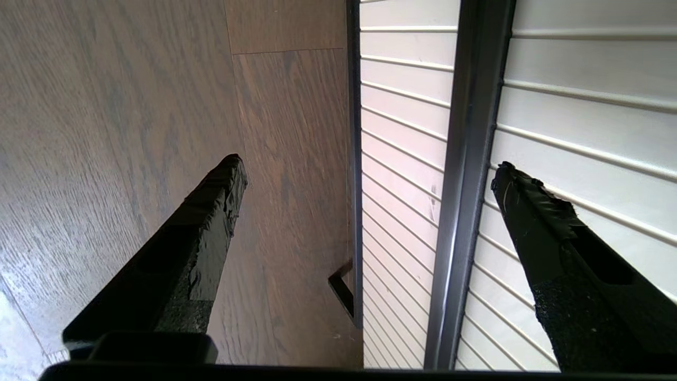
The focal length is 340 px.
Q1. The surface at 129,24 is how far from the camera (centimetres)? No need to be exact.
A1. About 31cm from the camera.

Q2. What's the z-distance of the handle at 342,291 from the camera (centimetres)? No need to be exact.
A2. The handle at 342,291 sits about 50cm away.

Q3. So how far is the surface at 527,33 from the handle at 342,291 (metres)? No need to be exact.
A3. That's roughly 0.43m.

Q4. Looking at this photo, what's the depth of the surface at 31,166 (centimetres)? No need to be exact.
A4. The depth is 32cm.

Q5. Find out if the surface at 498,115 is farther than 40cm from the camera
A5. no

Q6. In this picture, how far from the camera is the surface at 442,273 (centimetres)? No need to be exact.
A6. Close to 22cm.

